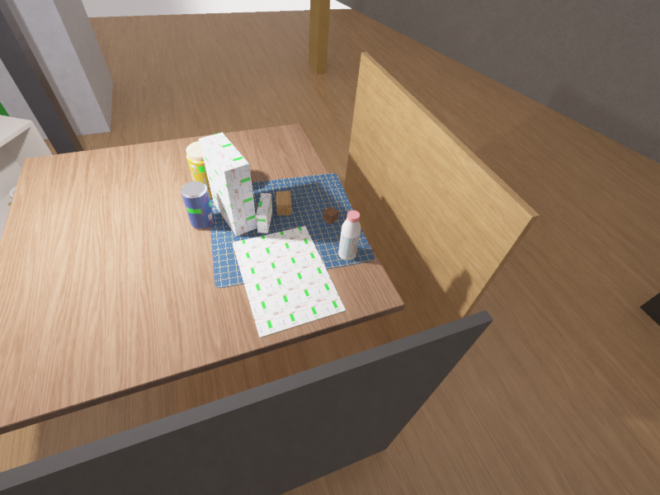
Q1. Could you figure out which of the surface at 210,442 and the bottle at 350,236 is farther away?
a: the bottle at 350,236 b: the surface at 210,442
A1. a

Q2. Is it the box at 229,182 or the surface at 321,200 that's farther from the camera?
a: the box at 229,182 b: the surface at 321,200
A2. b

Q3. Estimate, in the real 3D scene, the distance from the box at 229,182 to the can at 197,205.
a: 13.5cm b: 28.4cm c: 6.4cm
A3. a

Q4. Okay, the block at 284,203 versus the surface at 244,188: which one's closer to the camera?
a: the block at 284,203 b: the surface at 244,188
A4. b

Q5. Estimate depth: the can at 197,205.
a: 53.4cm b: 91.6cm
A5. b

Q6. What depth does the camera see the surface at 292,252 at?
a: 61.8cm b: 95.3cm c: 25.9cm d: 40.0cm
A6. b

